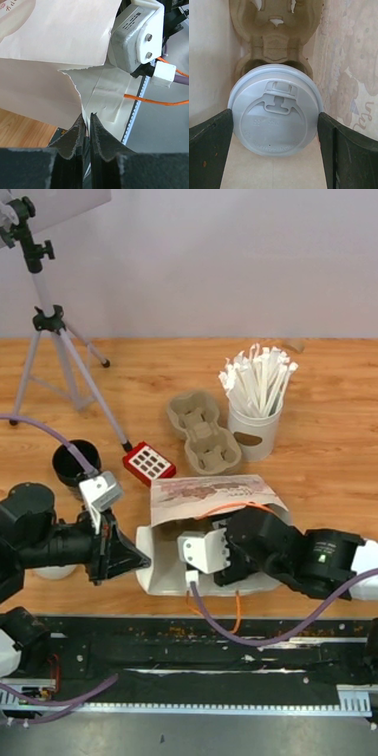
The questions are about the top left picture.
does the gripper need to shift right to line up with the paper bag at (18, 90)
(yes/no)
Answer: no
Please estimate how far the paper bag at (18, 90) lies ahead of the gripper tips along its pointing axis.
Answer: 22 millimetres
